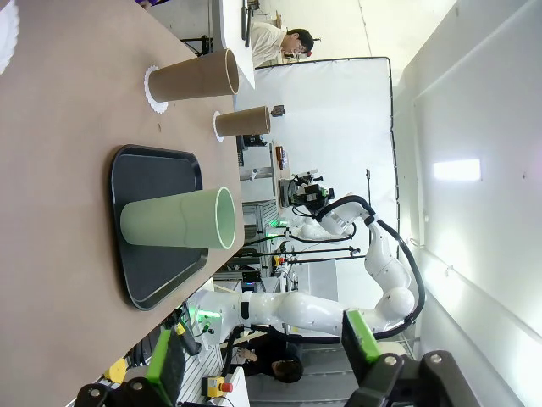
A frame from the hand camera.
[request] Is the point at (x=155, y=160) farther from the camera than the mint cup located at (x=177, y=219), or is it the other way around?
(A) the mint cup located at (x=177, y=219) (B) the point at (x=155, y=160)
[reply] B
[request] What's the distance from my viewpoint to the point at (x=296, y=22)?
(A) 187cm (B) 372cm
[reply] B
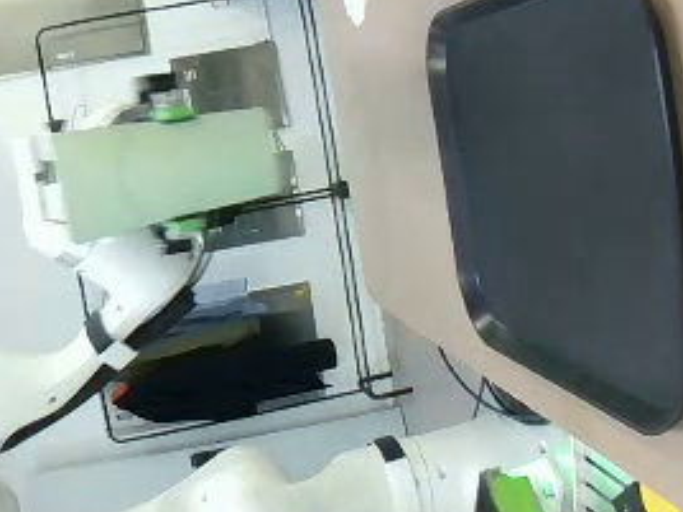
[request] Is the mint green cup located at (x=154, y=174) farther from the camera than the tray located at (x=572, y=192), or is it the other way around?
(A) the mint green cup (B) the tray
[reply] A
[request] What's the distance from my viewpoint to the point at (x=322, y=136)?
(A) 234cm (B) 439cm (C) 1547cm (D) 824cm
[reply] B
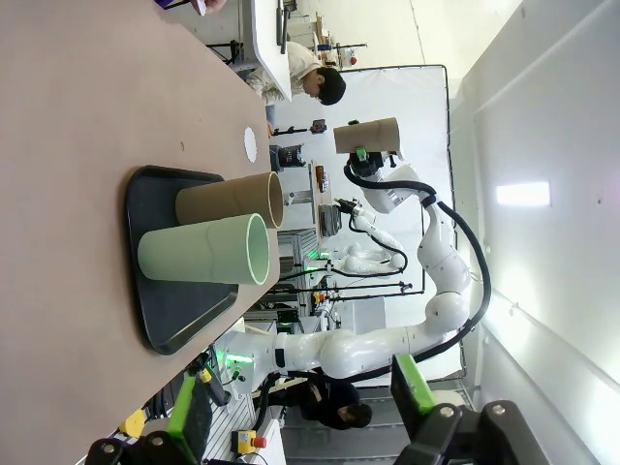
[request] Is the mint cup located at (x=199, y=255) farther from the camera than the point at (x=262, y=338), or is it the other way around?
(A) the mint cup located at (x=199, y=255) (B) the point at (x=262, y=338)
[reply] B
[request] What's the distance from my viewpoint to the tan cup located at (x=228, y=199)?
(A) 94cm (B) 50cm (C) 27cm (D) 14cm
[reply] B
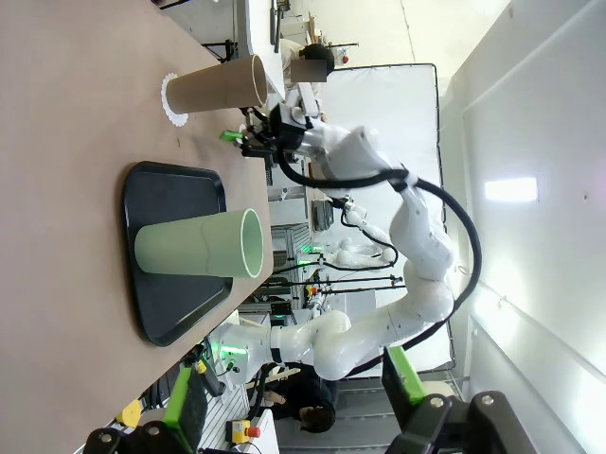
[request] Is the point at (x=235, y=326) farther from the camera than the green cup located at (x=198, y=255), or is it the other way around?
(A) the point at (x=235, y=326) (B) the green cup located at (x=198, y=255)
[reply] A
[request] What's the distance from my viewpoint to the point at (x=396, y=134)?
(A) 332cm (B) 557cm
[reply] A
